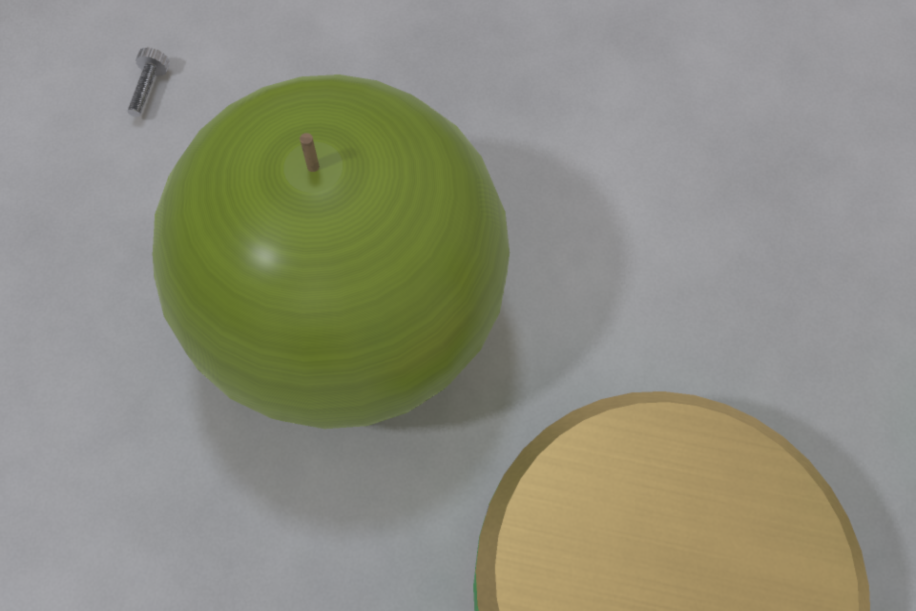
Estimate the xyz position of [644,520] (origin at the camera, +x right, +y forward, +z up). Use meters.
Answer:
(0.041, 0.208, -0.047)

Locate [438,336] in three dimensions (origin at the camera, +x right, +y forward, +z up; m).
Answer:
(-0.004, 0.203, -0.007)

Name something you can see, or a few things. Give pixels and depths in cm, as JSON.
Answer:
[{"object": "bolt", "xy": [150, 69], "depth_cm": 29.2}]

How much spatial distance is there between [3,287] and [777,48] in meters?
0.244

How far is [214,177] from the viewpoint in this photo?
0.199 m

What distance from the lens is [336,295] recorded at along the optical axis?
0.627ft

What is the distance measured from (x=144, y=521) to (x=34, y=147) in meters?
0.122

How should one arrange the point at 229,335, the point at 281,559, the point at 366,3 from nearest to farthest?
the point at 229,335 < the point at 281,559 < the point at 366,3

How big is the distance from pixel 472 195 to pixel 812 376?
0.375 ft

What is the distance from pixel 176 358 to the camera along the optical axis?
0.261 meters

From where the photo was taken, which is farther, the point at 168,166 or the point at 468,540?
the point at 168,166

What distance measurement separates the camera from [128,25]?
1.006 feet

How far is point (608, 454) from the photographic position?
21.4 cm

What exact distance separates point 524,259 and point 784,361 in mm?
77

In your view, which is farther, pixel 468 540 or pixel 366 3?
pixel 366 3

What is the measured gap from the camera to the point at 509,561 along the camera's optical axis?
205 mm

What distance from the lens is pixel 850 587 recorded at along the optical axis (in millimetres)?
203

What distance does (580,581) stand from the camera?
0.203 m
